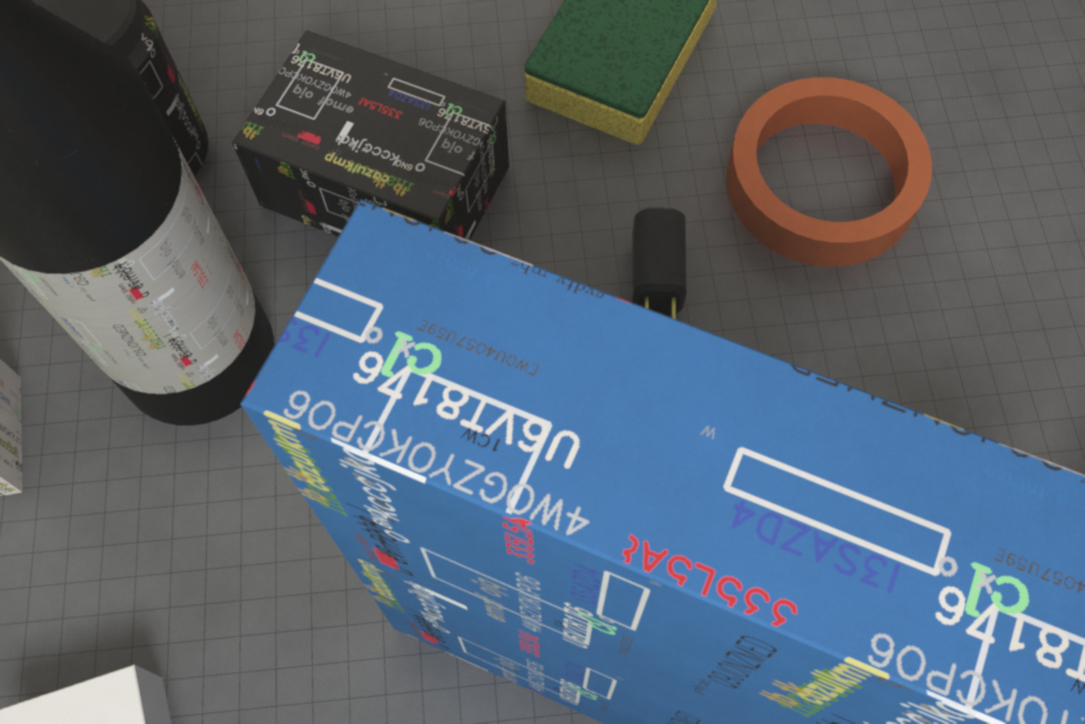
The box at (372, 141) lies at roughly 21 inches from the camera.
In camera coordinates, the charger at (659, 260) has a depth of 21 inches.
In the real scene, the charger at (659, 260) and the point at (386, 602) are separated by 8 inches, point to point.
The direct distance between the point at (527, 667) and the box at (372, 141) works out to 10 inches.
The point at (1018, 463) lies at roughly 9 inches from the camera.
